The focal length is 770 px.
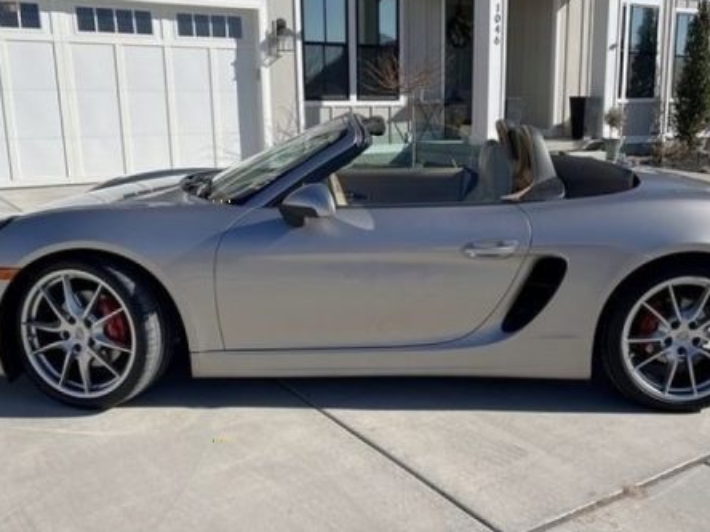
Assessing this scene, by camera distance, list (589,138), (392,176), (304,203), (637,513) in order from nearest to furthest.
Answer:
1. (637,513)
2. (304,203)
3. (392,176)
4. (589,138)

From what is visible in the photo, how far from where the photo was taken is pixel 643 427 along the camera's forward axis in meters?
3.24

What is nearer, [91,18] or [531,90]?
[91,18]

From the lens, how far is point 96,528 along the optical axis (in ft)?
8.51

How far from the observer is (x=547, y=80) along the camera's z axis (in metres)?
15.1

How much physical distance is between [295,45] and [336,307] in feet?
29.5

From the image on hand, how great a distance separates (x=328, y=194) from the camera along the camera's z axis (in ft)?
10.7

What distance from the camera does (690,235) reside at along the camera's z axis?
323cm

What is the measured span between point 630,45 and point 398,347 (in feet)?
44.4

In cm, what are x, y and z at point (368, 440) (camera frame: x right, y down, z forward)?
(6, 71, 316)

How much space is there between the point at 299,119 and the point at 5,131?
4110 mm

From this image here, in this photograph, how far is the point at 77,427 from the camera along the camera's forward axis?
3.34 metres

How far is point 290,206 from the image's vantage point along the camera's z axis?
323cm

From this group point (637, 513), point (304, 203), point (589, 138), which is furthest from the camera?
point (589, 138)

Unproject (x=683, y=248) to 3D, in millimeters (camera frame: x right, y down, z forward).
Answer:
(1418, -76, 3233)

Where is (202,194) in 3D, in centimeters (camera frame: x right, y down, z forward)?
(-72, -34, 368)

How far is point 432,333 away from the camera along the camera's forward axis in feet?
11.0

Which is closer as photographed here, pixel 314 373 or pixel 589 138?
pixel 314 373

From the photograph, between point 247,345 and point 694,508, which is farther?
point 247,345

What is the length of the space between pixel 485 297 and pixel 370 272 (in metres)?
0.51

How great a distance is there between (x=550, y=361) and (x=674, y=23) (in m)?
14.2

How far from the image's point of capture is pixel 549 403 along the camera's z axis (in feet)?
11.4

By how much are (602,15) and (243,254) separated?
12.6m
